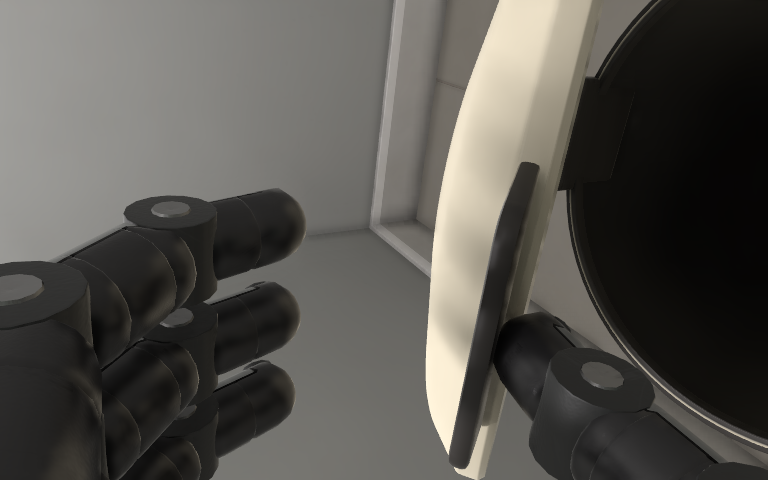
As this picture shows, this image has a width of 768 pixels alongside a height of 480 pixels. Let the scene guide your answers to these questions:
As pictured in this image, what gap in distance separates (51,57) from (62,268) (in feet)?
2.669

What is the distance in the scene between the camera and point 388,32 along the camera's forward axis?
3.201ft

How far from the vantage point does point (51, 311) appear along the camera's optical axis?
2.76 inches

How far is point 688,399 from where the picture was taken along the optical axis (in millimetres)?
313

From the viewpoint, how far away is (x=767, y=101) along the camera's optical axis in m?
0.441

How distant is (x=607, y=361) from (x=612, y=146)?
28.6 cm

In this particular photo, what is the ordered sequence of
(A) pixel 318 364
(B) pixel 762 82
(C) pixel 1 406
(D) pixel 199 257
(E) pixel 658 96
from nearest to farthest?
(C) pixel 1 406
(D) pixel 199 257
(E) pixel 658 96
(B) pixel 762 82
(A) pixel 318 364

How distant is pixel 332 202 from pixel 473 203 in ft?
3.032

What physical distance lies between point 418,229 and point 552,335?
99.2cm

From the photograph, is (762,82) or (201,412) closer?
(201,412)

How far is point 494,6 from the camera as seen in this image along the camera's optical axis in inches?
35.20

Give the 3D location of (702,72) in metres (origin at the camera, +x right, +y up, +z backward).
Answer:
(0.210, 0.110, -0.376)

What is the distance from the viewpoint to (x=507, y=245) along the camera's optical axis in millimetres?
112

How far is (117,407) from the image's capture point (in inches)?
3.58

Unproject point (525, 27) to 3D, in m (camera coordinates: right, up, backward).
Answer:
(0.035, 0.052, -0.141)

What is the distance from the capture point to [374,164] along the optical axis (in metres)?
1.072

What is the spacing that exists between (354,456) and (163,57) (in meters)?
0.607

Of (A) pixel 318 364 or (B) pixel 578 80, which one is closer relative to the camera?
(B) pixel 578 80

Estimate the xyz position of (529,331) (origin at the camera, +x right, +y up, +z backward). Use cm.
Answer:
(3.1, -2.0, -12.3)

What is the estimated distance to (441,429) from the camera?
7.50 inches

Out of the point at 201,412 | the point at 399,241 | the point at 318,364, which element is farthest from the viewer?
the point at 399,241

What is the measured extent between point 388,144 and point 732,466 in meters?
0.987

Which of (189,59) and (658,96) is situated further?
(189,59)
